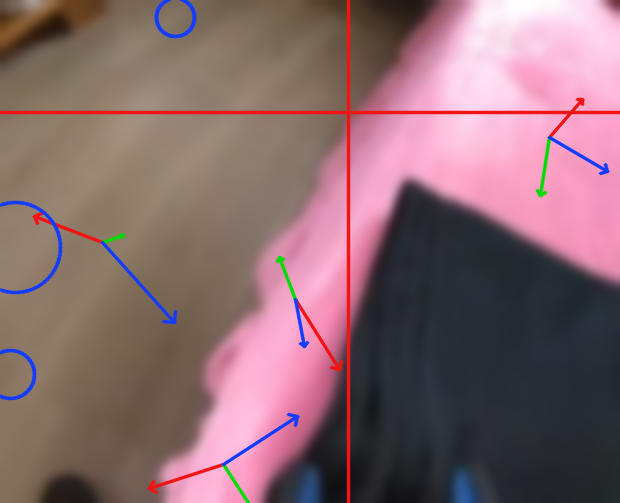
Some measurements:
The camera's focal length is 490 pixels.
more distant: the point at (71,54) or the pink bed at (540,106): The point at (71,54)
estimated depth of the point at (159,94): 911 mm
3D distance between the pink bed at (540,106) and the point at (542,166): 80 mm
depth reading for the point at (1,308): 622 mm
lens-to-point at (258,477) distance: 172 mm
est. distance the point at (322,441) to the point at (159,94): 887 mm
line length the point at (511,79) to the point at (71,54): 911 mm
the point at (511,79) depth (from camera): 368 mm
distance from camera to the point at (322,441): 175 mm
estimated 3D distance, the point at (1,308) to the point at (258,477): 627 mm
